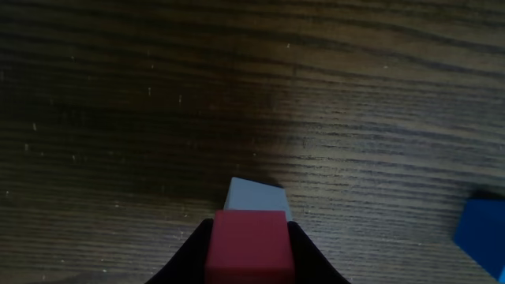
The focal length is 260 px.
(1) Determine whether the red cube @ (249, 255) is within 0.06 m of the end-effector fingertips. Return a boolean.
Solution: true
